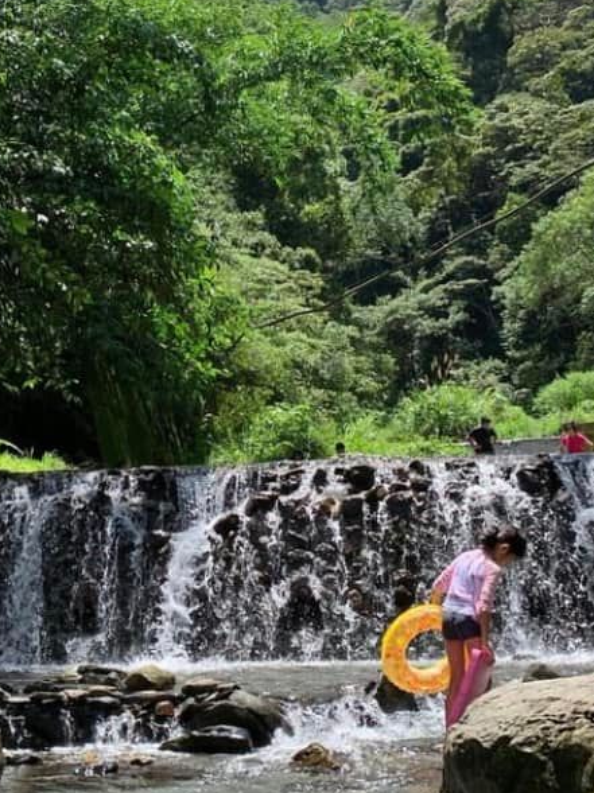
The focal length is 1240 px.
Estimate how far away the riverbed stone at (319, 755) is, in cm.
838.3
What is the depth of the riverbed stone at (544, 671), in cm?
944.5
